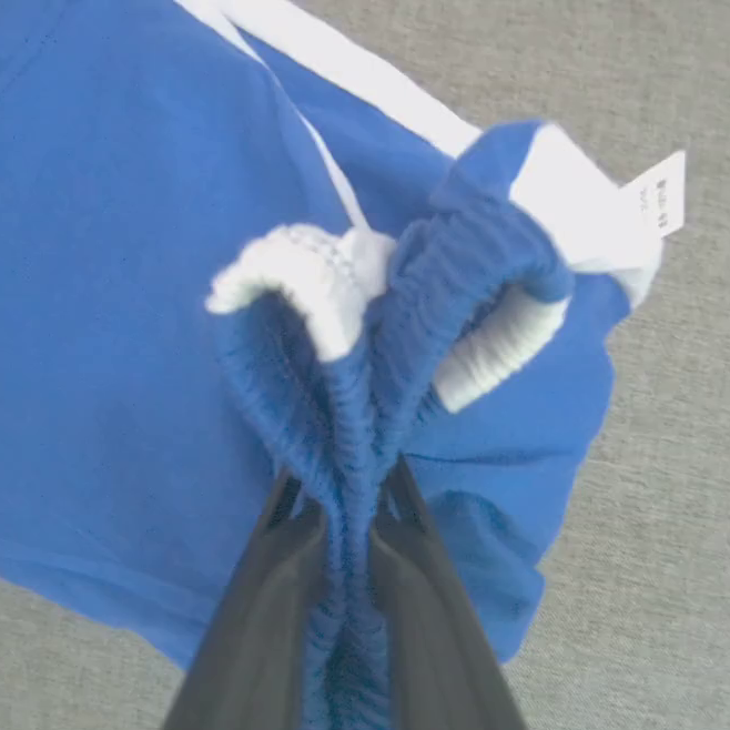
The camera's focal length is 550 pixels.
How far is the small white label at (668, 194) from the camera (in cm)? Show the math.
Real size ~ 1.7 cm
Endpoints: (650, 168), (684, 215)
Size in pixels = sqrt((684 - 650)**2 + (215 - 168)**2) = 58 px
Depth = focal length * real size / size in pixels = 550 * 1.7 / 58 = 16.1 cm
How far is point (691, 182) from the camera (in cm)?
15.6
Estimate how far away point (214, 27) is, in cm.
15.4
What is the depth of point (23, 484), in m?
0.15
